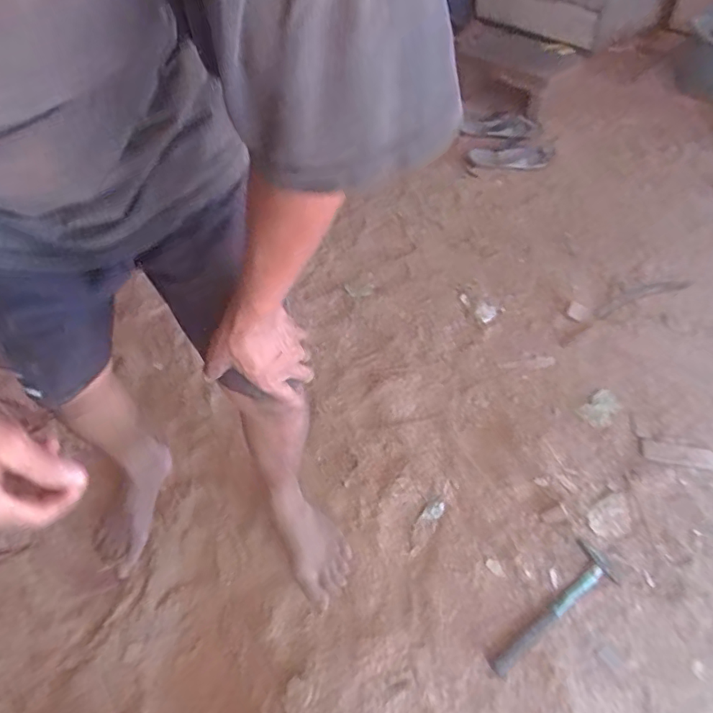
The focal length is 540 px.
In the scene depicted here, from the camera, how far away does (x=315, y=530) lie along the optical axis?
967mm

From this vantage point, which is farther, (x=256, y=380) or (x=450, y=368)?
(x=450, y=368)

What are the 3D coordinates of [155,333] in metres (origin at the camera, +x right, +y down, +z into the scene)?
(-0.473, -0.055, 1.272)

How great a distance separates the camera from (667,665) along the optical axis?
2.671 ft

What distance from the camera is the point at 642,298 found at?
3.991ft

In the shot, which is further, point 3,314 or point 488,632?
point 488,632

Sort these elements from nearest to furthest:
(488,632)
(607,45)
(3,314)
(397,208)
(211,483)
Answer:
(3,314) < (488,632) < (211,483) < (397,208) < (607,45)

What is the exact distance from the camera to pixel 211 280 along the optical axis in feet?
1.933

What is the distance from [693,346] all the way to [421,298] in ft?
1.928

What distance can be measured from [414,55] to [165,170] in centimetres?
31.0

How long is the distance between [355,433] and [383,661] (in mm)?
385

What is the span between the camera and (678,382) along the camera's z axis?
1104 mm

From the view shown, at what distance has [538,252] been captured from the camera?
1.332 meters

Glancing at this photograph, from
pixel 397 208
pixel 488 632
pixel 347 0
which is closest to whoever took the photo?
pixel 347 0

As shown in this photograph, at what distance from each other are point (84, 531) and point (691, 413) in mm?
1189

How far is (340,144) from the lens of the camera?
12.25 inches

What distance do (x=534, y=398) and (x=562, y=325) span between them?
19.8 cm

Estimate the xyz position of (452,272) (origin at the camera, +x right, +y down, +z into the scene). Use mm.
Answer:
(235, -206, 1317)

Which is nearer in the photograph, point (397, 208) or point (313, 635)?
point (313, 635)

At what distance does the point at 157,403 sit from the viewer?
3.886ft

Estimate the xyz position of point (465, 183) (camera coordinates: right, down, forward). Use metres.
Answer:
(0.301, -0.482, 1.491)

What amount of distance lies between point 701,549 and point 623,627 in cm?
19.7

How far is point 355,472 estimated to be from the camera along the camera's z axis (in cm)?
101.3
